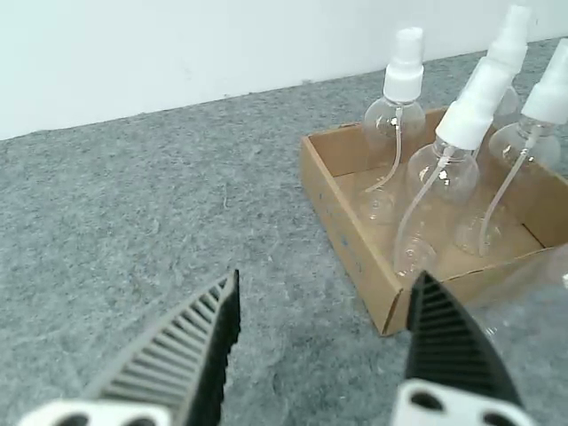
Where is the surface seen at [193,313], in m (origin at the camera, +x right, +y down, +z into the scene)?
(-0.022, 0.025, 0.101)

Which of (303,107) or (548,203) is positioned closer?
(548,203)

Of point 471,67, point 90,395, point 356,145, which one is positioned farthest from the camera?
point 471,67

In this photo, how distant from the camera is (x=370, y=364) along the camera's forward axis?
0.218 m

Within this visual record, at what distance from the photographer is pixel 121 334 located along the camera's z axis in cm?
23.5

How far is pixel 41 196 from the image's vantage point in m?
0.313

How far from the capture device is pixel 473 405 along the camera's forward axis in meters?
0.072

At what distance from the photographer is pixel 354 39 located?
1.452 feet

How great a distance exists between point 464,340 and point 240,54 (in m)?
0.395

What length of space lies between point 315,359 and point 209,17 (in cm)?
33.6

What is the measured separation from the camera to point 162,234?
281mm

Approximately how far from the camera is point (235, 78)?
435 mm

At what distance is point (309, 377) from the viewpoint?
21.5 cm

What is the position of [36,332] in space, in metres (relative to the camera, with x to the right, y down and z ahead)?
(-0.146, 0.069, 0.238)

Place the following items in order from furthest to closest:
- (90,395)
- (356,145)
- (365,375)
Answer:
(356,145)
(365,375)
(90,395)

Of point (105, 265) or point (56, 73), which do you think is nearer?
point (105, 265)

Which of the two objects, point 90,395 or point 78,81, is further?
point 78,81

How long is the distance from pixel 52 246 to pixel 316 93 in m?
0.266

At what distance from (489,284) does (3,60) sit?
44.8cm

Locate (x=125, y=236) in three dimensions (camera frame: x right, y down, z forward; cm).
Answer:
(-11.0, 1.5, 28.2)

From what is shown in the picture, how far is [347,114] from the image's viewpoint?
370 mm

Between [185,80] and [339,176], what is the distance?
210 mm

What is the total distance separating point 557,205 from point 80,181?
348 millimetres
